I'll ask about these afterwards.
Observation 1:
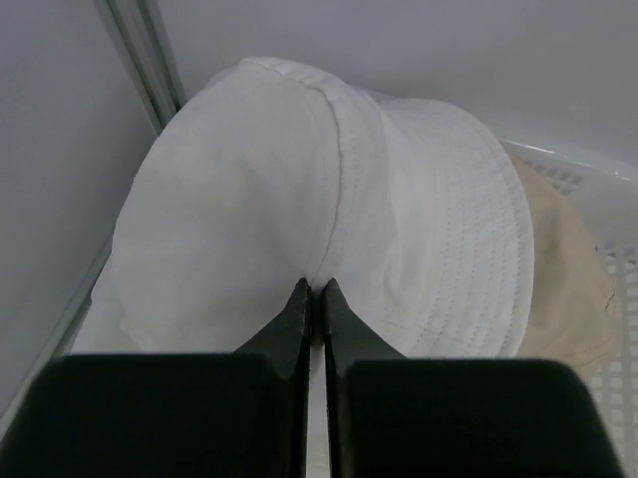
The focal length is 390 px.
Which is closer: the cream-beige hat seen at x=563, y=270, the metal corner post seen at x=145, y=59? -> The cream-beige hat.
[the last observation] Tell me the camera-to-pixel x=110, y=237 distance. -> 38.4 cm.
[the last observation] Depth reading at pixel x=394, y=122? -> 19.0 cm.
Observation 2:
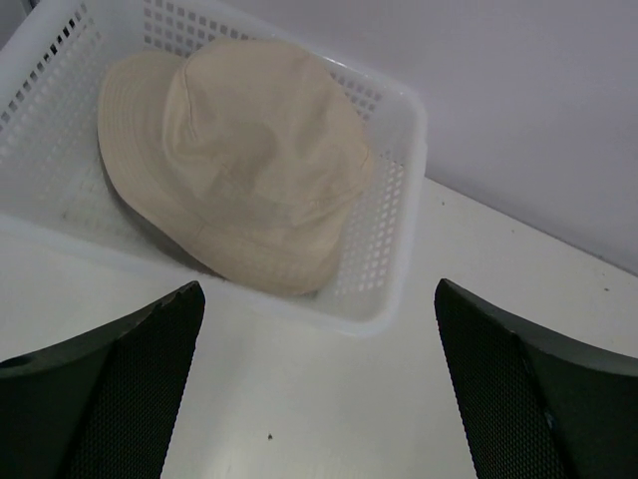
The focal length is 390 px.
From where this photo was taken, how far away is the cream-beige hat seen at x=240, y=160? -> 27.2 cm.
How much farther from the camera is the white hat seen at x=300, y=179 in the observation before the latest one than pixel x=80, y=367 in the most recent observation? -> 7.9 cm.
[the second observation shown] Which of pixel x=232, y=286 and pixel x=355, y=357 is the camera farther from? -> Pixel x=355, y=357.
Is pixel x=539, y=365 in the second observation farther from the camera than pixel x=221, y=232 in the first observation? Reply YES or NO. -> NO.
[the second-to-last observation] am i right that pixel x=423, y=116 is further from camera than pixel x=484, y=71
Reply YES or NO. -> NO.
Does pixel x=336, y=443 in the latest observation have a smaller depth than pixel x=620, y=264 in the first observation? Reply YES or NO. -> NO.
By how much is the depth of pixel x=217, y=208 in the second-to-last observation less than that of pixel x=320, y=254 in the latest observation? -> 19.3 cm.
